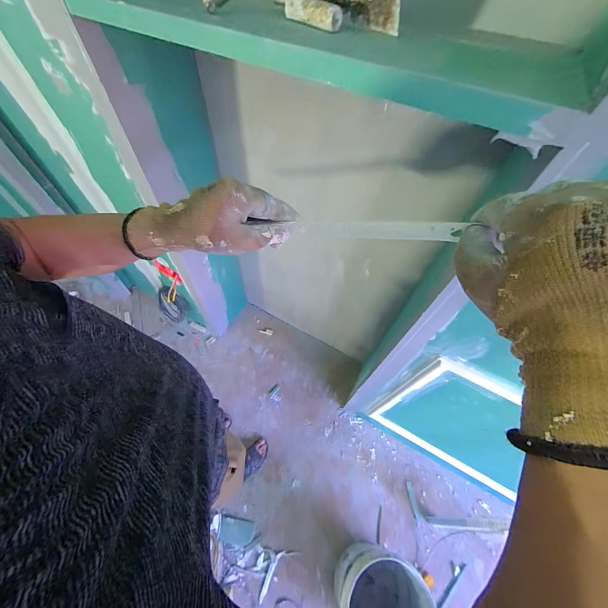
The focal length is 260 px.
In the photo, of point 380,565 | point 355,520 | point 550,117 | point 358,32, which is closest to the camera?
point 550,117

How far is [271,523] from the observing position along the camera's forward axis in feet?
4.12

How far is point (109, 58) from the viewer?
62.0cm

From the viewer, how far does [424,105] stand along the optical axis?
347 millimetres

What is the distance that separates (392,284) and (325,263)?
0.38 m

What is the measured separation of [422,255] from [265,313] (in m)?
1.08

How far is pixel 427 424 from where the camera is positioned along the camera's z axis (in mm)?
1285

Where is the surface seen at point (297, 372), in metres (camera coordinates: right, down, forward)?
(-0.040, 0.424, 1.599)

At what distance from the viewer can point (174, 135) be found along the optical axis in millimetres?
789

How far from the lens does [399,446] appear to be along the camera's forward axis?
141.8cm

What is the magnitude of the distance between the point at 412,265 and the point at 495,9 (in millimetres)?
739

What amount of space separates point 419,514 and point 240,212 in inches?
63.51

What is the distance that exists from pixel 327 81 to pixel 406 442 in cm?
160.5

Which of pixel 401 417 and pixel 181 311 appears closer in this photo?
pixel 401 417

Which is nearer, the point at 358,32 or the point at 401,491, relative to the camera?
the point at 358,32

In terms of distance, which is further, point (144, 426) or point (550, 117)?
point (550, 117)

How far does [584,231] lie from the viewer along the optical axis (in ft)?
0.43

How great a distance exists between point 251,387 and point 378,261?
3.389 ft

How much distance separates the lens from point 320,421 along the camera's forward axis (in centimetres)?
145.7

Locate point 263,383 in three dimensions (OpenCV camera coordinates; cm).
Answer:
(-24.4, 48.5, 157.1)

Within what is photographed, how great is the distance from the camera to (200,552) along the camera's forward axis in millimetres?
206

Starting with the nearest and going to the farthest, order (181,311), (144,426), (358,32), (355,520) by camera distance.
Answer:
(144,426)
(358,32)
(355,520)
(181,311)

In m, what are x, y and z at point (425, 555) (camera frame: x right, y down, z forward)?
(0.556, 1.151, 1.181)
